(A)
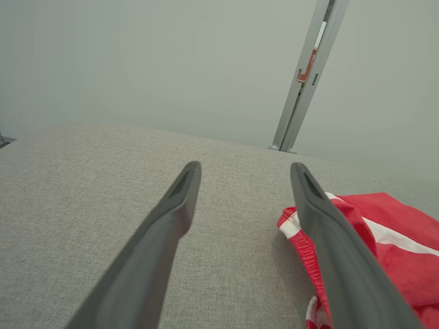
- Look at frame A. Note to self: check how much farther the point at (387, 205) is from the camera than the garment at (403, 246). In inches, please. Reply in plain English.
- Roughly 1.8 inches.
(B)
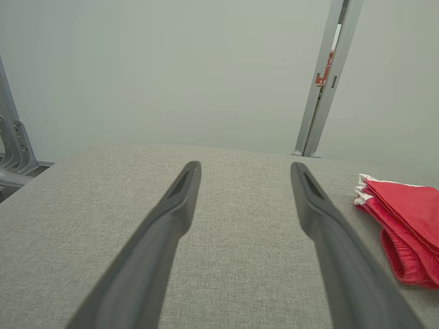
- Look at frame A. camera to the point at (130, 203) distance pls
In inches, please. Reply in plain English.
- Depth: 10.9 inches.
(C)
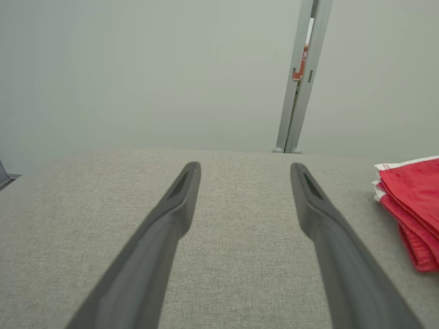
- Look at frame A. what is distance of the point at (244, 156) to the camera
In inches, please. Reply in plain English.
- That's 16.3 inches.
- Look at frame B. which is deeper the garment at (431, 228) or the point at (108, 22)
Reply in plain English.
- The point at (108, 22) is the more distant one.
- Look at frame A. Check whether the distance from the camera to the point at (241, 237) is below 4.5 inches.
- no
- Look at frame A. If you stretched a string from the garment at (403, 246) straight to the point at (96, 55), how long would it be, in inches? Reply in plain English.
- Estimated: 32.6 inches.
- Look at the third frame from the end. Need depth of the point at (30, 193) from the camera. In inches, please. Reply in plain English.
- Around 10.8 inches.
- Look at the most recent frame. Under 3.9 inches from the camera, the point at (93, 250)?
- no
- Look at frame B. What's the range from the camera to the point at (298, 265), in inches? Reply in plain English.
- Its depth is about 9.1 inches.
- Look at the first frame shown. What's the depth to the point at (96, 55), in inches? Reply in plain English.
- Maybe 26.5 inches.
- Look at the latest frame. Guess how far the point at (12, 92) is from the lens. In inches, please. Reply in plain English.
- 27.8 inches or so.
